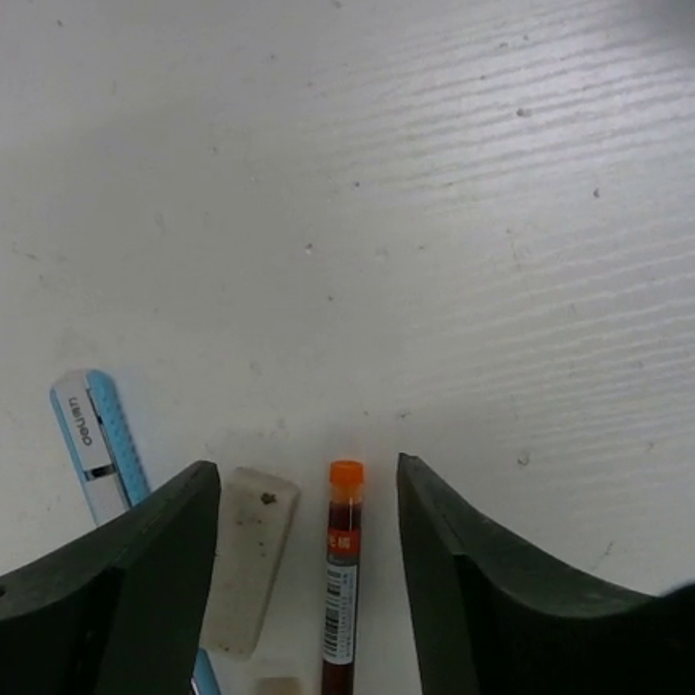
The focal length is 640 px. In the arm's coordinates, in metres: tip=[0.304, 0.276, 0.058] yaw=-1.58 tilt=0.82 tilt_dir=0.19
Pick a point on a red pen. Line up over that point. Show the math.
Red pen: pixel (347, 472)
Spot straight below the gripper: (336, 448)
Offset right in the image ≈ 0.004 m
Offset up in the image ≈ -0.005 m
Image right, in the arm's axes = (cos(yaw), sin(yaw)) = (cos(-1.58), sin(-1.58)) = (-0.009, -1.000)
Image up, in the arm's axes = (-sin(yaw), cos(yaw)) = (1.000, -0.009)
Move = offset right * image right + offset up * image up = 0.004 * (-0.009, -1.000) + (-0.005) * (1.000, -0.009) = (-0.005, -0.004) m
Target = tip + move = (0.304, 0.276) + (-0.005, -0.004) = (0.299, 0.272) m
Distance to move = sqrt((-0.005)^2 + (-0.004)^2) = 0.006 m
Lined up to begin with (within 0.02 m)? 0.006 < 0.02, so yes
